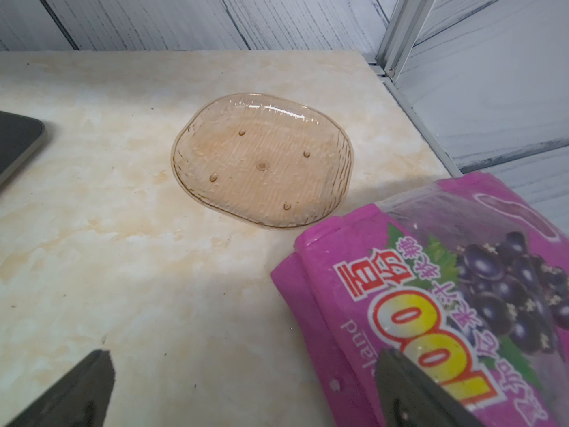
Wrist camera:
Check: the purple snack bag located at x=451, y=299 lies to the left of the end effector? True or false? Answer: False.
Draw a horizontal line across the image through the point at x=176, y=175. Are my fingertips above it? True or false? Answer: False.
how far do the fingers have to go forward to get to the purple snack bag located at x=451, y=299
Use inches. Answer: 0.9 in.
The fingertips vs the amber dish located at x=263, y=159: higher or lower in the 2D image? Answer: Lower.
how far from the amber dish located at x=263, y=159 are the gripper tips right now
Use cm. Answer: 15.8 cm.
